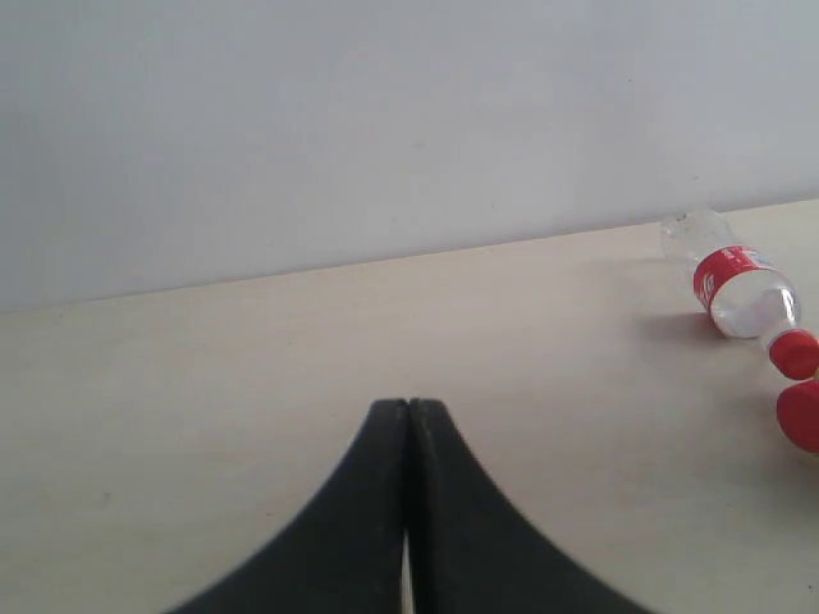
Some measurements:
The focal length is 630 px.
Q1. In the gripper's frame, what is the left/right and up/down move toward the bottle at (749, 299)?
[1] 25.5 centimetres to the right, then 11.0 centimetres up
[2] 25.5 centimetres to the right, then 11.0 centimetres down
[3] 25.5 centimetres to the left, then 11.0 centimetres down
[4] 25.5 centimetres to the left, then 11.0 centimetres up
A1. 2

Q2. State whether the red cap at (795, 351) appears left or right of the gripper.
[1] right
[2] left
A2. 1

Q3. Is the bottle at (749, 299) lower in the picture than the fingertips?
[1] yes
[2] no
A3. 2

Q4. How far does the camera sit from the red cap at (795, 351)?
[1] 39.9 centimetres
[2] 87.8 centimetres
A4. 1

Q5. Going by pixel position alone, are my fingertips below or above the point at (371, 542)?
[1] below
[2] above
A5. 2

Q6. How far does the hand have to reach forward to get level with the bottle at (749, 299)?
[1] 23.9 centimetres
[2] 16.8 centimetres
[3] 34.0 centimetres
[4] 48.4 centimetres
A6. 3

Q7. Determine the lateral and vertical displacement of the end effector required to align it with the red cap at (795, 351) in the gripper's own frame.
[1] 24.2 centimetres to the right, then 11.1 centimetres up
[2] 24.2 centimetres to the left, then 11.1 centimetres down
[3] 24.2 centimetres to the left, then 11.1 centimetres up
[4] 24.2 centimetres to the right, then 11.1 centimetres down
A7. 4

